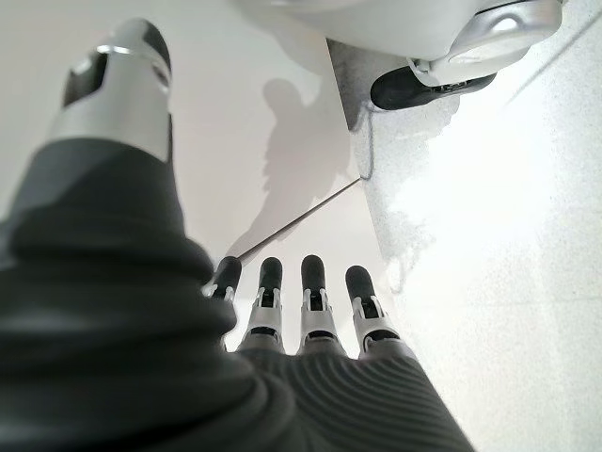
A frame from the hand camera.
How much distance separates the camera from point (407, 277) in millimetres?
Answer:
approx. 600 mm
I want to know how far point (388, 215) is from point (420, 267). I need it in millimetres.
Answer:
approx. 130 mm
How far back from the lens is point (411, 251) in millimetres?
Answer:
approx. 587 mm
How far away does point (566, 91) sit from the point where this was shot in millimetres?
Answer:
approx. 426 mm
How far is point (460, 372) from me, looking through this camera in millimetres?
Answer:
approx. 586 mm
